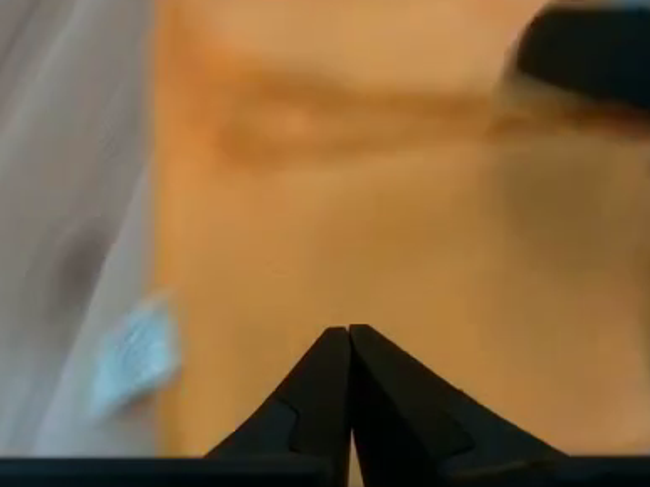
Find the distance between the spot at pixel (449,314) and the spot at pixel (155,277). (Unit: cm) 9.4 cm
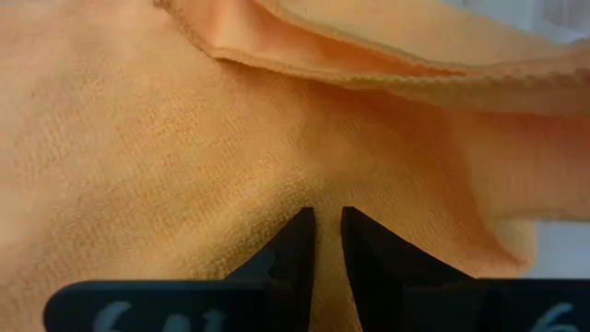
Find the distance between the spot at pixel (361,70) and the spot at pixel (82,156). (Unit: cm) 10.9 cm
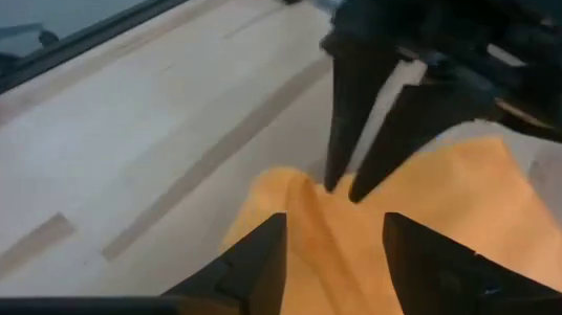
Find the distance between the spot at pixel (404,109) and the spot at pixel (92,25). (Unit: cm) 25.9 cm
